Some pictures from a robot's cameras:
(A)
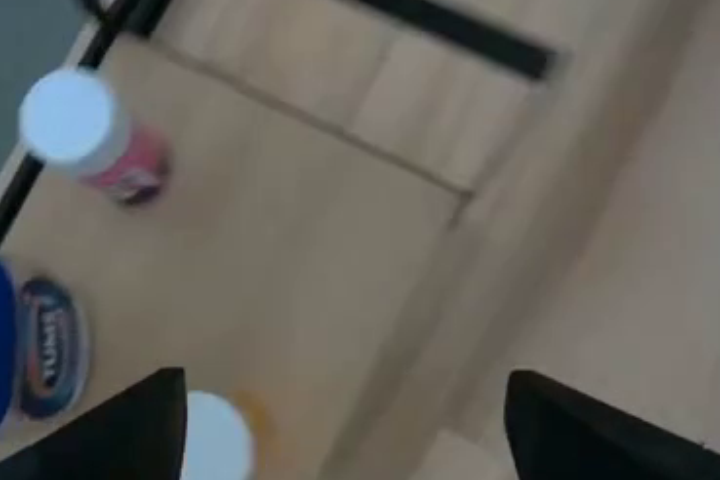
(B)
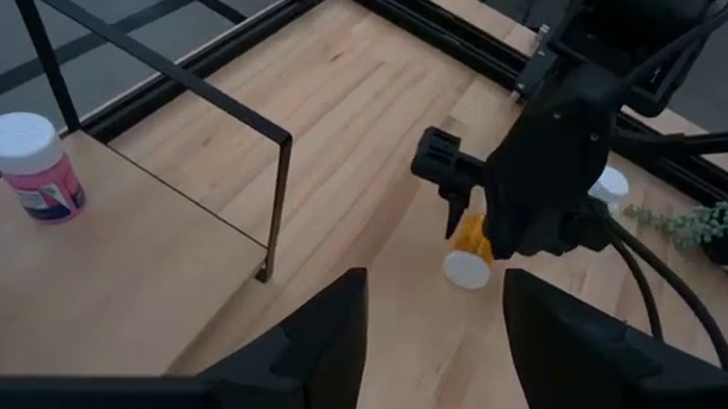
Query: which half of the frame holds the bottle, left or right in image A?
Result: left
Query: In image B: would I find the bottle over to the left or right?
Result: left
